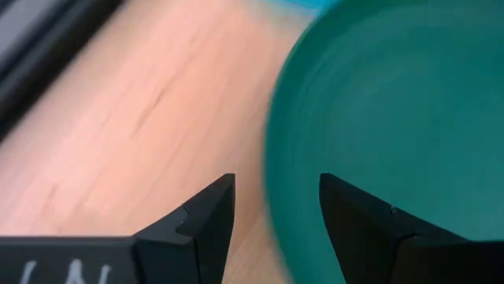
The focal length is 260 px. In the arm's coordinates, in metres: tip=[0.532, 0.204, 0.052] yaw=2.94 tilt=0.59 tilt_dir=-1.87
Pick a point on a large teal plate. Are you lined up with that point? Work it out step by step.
Large teal plate: pixel (387, 114)
Where the gripper would land: (266, 194)
Offset right in the picture: about 0.080 m
Offset up in the picture: about 0.050 m
Picture right, in the arm's axes = (cos(yaw), sin(yaw)) = (cos(2.94), sin(2.94)) = (-0.980, 0.200)
Picture up, in the arm's axes = (-sin(yaw), cos(yaw)) = (-0.200, -0.980)
Move = offset right * picture right + offset up * picture up = 0.080 * (-0.980, 0.200) + 0.050 * (-0.200, -0.980) = (-0.088, -0.033) m
Goal = tip + move = (0.532, 0.204) + (-0.088, -0.033) = (0.444, 0.171) m
Distance to move = sqrt((-0.088)^2 + (-0.033)^2) = 0.094 m
Lined up (within 0.02 m)? 0.094 >= 0.02, so no
